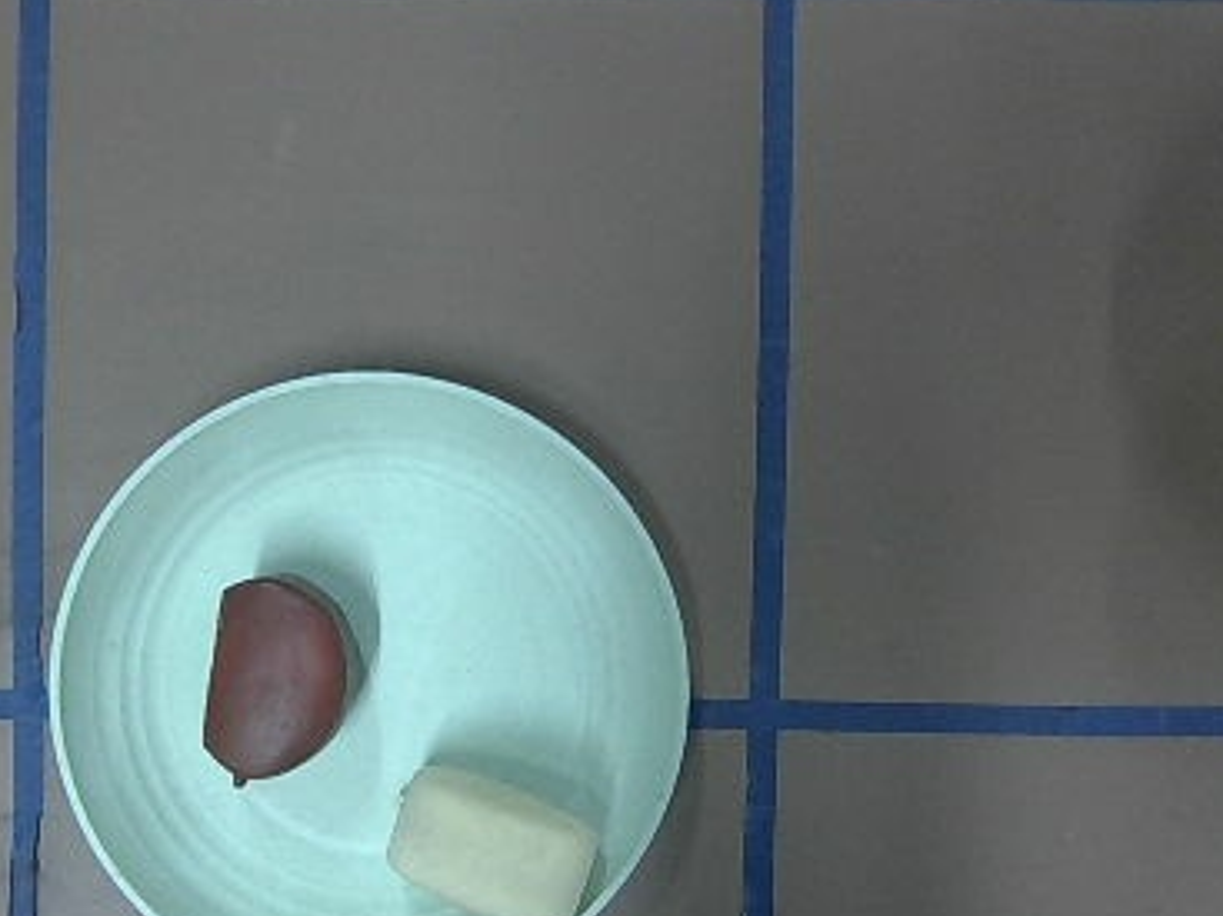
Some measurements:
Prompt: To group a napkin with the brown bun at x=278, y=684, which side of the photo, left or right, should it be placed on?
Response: Left

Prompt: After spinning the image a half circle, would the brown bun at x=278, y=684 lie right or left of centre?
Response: Right

